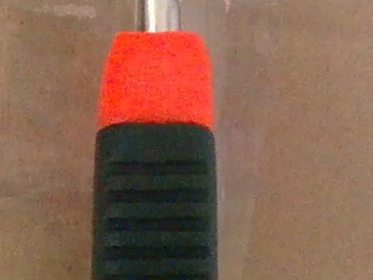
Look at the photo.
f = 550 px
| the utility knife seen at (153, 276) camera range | 6 cm |
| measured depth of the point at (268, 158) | 10 cm |
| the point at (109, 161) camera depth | 6 cm |
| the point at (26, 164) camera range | 9 cm |
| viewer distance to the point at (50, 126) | 9 cm |
